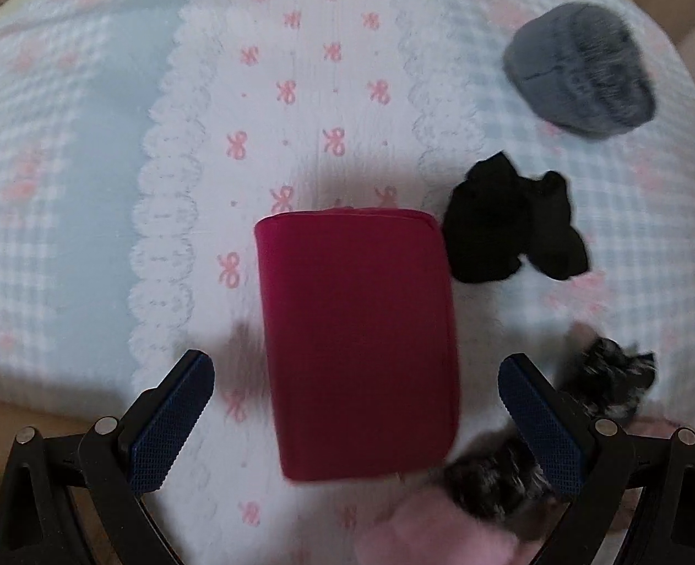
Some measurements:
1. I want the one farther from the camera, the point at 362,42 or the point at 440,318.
point at 362,42
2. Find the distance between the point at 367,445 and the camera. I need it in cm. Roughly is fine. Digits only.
11
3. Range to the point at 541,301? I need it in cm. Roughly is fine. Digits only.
15
